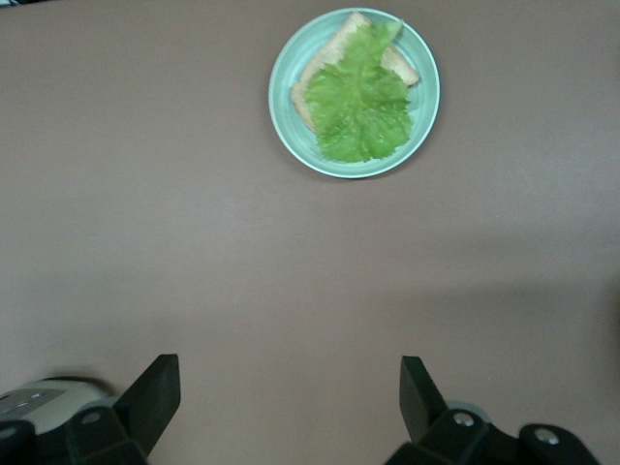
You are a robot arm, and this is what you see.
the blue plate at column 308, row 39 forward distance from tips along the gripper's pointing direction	310 millimetres
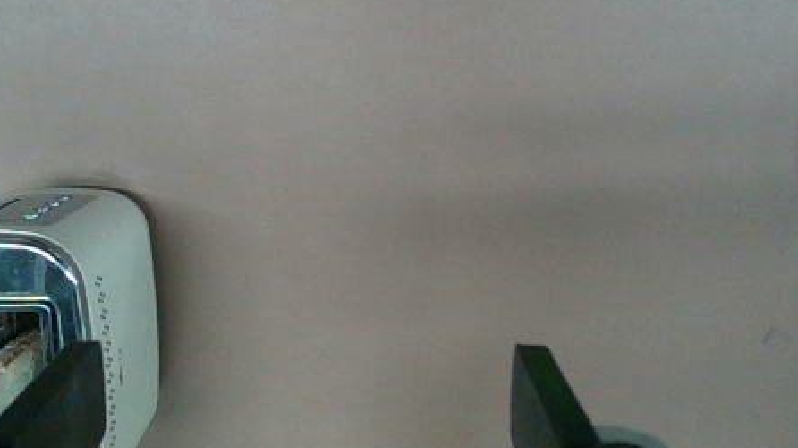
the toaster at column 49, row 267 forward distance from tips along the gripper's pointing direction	329 millimetres
